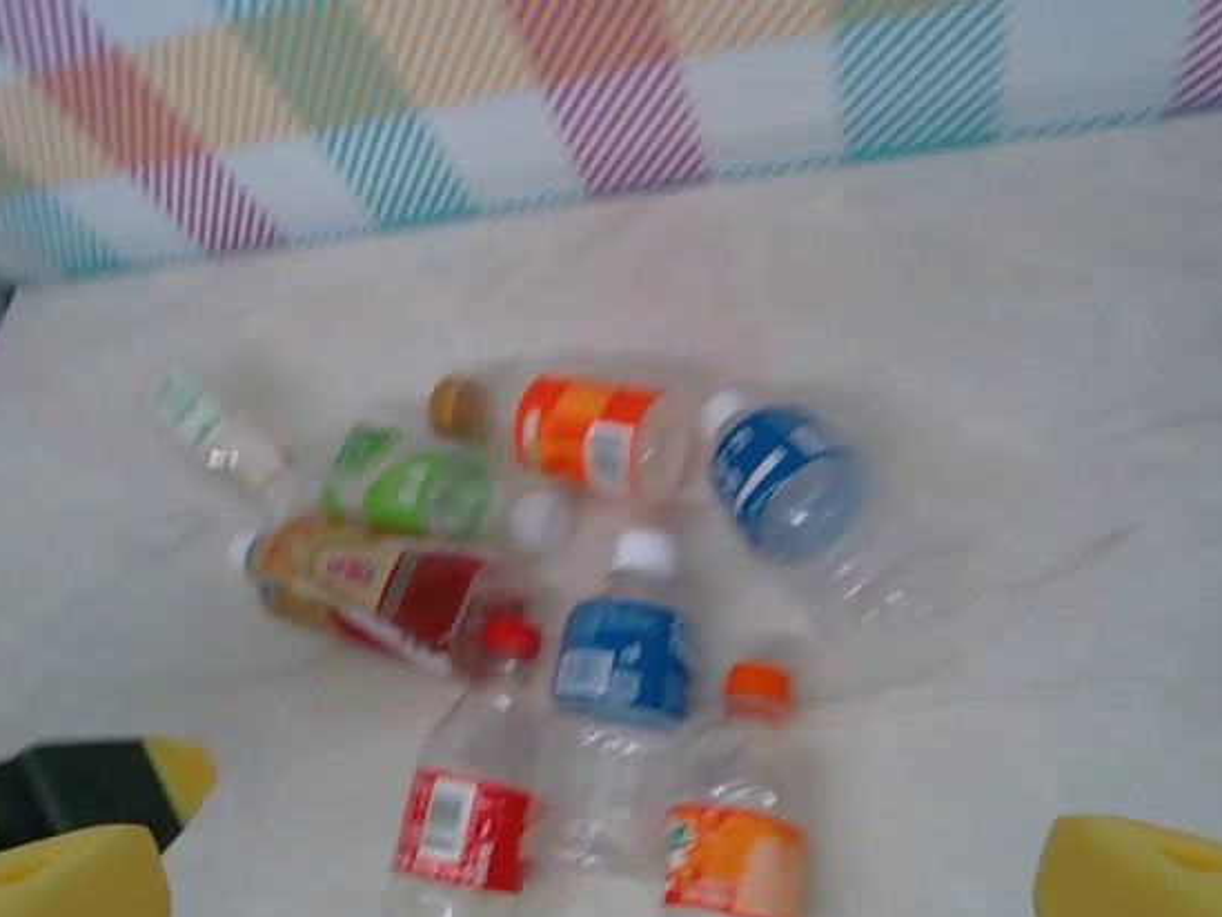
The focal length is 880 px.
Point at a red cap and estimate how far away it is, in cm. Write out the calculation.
Position in the image: (508, 635)
Endpoints: (483, 629), (539, 642)
Apparent size = sqrt((539 - 483)**2 + (642 - 629)**2) = 57 px
True size ~ 2.9 cm
Depth = focal length * true size / apparent size = 880 * 2.9 / 57 = 44.8 cm
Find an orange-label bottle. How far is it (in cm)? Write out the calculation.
Position in the image: (735, 862)
Endpoints: (666, 856), (804, 875)
Apparent size = sqrt((804 - 666)**2 + (875 - 856)**2) = 139 px
True size ~ 5.6 cm
Depth = focal length * true size / apparent size = 880 * 5.6 / 139 = 35.5 cm
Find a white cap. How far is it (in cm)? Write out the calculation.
Position in the image: (646, 550)
Endpoints: (617, 547), (675, 554)
Apparent size = sqrt((675 - 617)**2 + (554 - 547)**2) = 58 px
True size ~ 2.8 cm
Depth = focal length * true size / apparent size = 880 * 2.8 / 58 = 42.5 cm
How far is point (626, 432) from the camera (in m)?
0.43
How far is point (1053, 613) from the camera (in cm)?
39.4
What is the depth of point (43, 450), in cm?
68.7
